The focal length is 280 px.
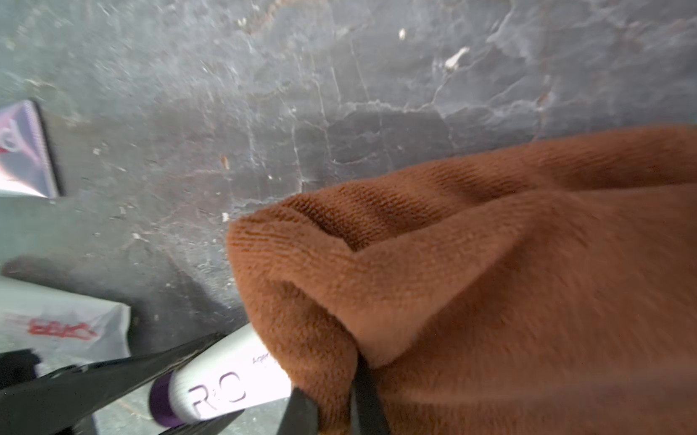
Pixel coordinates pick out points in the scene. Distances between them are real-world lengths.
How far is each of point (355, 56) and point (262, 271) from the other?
0.261ft

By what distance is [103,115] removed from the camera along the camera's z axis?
0.14m

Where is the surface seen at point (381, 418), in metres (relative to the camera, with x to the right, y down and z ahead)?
(0.008, 0.050, 0.074)

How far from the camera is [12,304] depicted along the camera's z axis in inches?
6.66

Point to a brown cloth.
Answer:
(501, 305)

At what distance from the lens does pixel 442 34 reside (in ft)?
0.32

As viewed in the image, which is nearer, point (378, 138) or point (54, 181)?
point (378, 138)

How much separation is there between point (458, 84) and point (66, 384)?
18.2cm

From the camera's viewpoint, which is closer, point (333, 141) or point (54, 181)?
point (333, 141)

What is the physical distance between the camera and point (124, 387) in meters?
0.12

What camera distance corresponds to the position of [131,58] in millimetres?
133

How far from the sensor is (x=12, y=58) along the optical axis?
15.4 cm

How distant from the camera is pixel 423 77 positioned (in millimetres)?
102

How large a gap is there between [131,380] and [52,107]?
151 millimetres

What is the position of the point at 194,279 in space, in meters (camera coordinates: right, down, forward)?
(-0.085, 0.032, 0.149)

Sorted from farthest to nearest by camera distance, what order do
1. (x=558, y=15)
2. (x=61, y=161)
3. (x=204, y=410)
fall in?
(x=61, y=161), (x=204, y=410), (x=558, y=15)

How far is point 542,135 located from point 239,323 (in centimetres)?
15.3

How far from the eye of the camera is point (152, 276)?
15.7 centimetres
